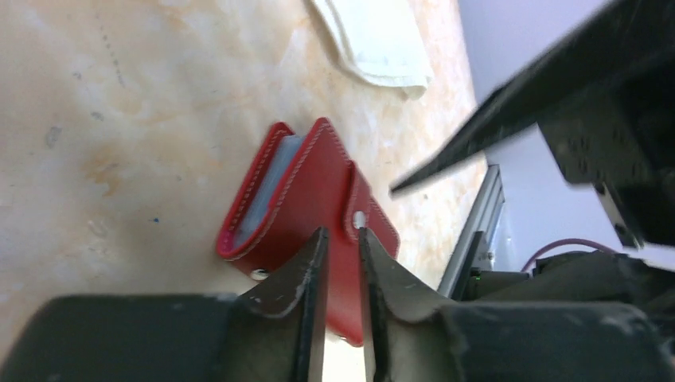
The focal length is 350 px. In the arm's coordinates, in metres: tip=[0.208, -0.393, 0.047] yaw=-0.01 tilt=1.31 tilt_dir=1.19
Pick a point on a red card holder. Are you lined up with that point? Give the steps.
Red card holder: pixel (321, 198)
Spot straight below the gripper: (292, 240)
Error right in the image ≈ -0.001 m
Error up in the image ≈ 0.017 m
Image right, in the arm's axes = (cos(yaw), sin(yaw)) = (cos(-0.01), sin(-0.01)) = (1.000, -0.010)
Image up, in the arm's axes = (-sin(yaw), cos(yaw)) = (0.010, 1.000)
Move = error right × image right + error up × image up = -0.001 × (1.000, -0.010) + 0.017 × (0.010, 1.000) = (-0.001, 0.017) m
Target = tip + move = (0.208, -0.393) + (-0.001, 0.017) = (0.207, -0.376) m
Length of the move = √((-0.001)² + 0.017²) = 0.017 m
Lined up (within 0.02 m)? 0.017 < 0.02, so yes
